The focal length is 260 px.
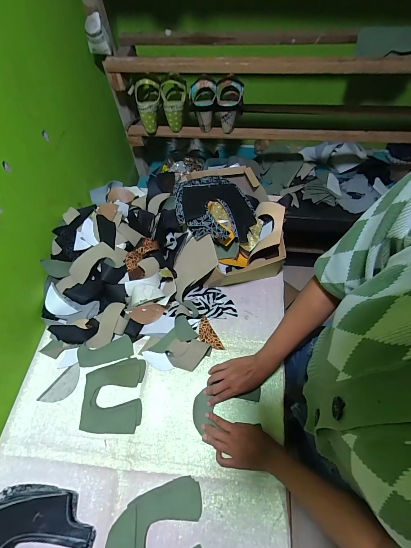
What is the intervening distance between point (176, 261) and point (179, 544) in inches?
22.76

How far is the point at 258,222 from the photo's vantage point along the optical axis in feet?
2.351

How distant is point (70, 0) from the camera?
0.678 metres

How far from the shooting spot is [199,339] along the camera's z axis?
0.657 meters

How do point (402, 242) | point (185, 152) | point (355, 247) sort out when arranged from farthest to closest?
point (185, 152) > point (355, 247) > point (402, 242)

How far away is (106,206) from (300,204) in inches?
28.52

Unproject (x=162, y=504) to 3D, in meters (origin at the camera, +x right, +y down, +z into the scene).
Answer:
(-0.080, 0.433, 0.495)

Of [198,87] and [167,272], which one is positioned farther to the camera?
[198,87]

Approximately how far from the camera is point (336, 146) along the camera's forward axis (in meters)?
1.087

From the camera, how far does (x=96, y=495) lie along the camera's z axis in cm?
51.2

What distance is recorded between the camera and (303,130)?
2.852ft

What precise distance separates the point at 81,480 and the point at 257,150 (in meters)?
1.268

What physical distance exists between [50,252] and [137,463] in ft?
1.723

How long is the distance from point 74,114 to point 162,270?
0.556m

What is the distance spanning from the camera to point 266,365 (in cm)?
55.0

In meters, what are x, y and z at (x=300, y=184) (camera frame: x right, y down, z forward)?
(0.383, -0.362, 1.063)

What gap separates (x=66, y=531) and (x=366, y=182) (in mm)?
1375

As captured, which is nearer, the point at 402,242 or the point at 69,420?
the point at 402,242

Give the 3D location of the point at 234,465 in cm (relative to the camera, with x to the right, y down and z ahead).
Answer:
(5.4, 36.5, 50.1)

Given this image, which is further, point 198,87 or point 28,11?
point 198,87

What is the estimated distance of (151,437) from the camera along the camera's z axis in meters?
0.557

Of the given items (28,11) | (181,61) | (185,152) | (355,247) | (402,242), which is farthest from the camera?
(185,152)

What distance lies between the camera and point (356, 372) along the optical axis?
25.2 cm
